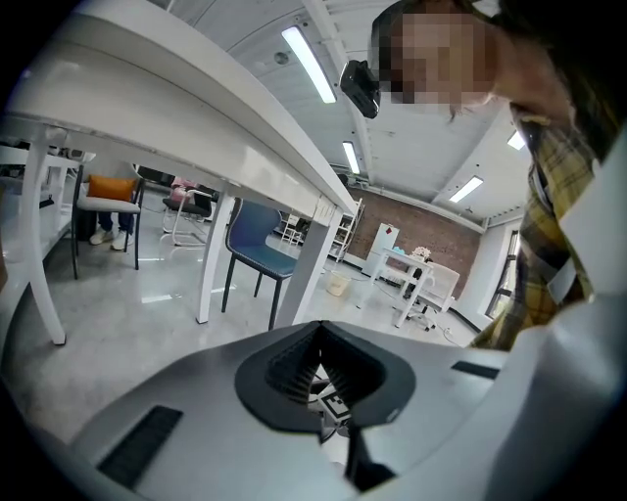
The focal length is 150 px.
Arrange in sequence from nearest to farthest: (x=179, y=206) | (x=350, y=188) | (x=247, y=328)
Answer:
(x=247, y=328)
(x=179, y=206)
(x=350, y=188)

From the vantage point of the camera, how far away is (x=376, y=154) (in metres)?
2.983

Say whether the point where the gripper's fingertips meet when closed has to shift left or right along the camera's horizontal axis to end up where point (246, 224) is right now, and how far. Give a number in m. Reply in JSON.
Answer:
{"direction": "left", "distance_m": 0.411}

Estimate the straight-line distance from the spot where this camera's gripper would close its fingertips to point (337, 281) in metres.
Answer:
1.852

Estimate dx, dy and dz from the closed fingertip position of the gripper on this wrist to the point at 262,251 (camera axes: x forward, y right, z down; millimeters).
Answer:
(774, -336, -37)

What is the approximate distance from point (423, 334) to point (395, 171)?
3673mm

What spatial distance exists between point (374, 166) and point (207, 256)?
4275 mm

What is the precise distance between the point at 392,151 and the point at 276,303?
141.21 inches

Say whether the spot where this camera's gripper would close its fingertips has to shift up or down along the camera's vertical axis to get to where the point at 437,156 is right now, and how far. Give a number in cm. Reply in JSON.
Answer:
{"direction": "up", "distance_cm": 183.2}

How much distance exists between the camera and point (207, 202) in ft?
5.434

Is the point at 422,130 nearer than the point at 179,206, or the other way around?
the point at 179,206

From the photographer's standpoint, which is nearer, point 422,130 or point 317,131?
point 422,130

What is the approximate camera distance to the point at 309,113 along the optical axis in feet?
8.148

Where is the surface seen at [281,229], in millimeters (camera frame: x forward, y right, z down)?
(4597, -1060, -635)

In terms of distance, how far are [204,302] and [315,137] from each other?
4.233 meters

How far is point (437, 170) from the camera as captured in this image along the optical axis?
2.405 metres

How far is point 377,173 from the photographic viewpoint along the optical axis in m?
3.825

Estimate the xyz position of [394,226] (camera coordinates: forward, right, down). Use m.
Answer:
(3.990, 2.320, -0.671)

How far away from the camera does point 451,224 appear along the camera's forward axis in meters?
3.312

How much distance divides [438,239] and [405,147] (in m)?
2.707

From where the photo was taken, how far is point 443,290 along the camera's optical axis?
56.24 inches

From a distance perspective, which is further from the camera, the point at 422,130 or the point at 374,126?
the point at 374,126

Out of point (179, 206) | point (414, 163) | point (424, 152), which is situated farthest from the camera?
point (414, 163)

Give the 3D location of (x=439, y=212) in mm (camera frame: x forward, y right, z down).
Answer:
(3405, 3536, -1043)

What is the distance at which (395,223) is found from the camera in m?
3.979

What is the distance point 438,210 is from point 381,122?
9.601 ft

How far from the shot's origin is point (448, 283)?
140.3 centimetres
